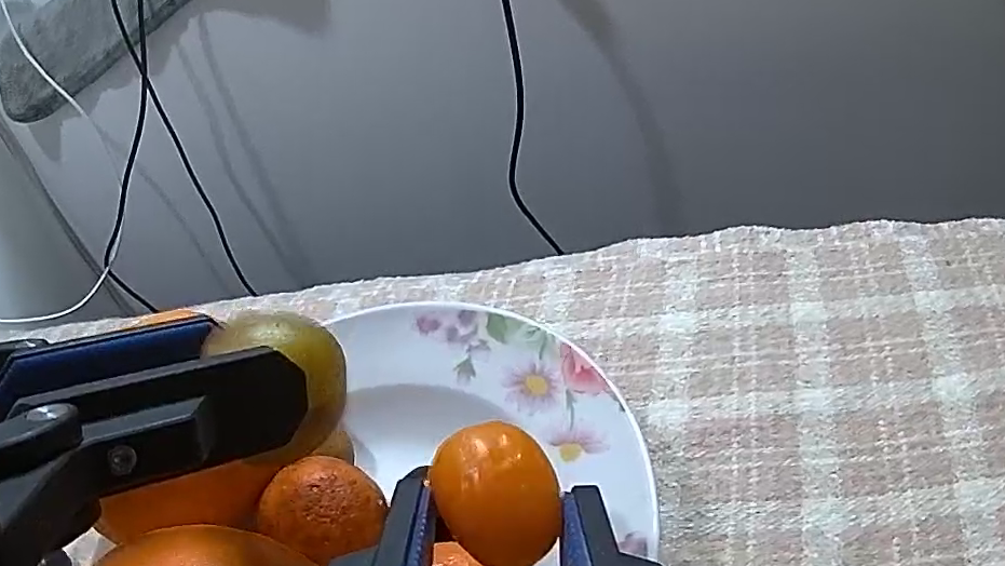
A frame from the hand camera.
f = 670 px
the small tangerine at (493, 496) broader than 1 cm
Yes

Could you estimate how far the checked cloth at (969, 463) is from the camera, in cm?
15.0 cm

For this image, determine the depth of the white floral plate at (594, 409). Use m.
0.171 m

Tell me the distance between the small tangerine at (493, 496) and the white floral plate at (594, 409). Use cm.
6.3 cm

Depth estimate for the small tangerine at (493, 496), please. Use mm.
114 mm

